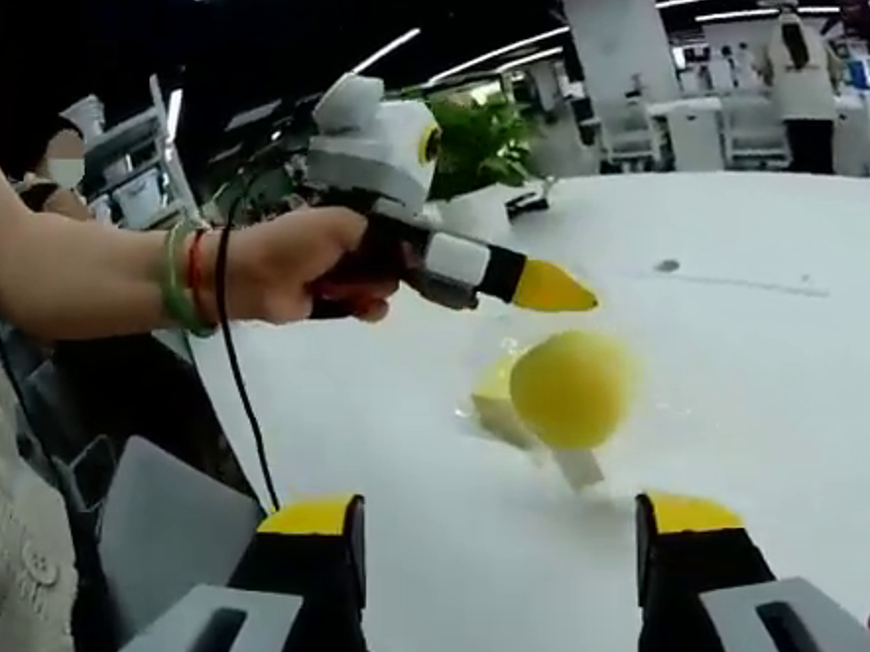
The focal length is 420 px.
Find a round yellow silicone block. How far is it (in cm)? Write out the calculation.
Location: (571, 381)
Opposite edges: (510, 390), (630, 390)
Apparent size = 630 - 510 = 120 px
True size ≈ 7.5 cm
Depth = focal length · true size / apparent size = 420 · 7.5 / 120 = 26.2 cm
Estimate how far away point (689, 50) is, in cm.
435.8
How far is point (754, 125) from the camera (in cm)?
234.5
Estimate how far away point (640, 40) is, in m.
4.301
